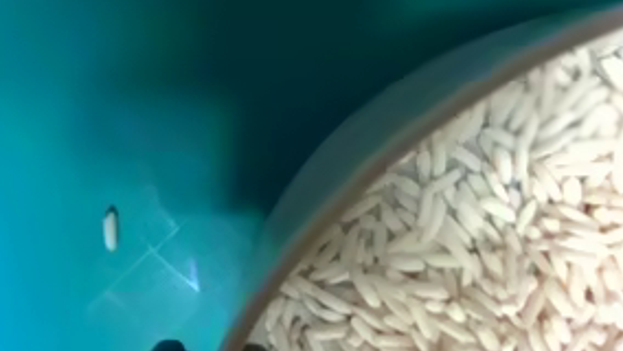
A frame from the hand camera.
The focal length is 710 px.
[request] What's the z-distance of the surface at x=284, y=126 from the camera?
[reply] 10.7 cm
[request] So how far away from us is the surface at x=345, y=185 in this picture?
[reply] 9.5 cm
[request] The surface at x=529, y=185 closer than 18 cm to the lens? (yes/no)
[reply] yes
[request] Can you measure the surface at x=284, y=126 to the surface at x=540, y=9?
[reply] 3.9 cm
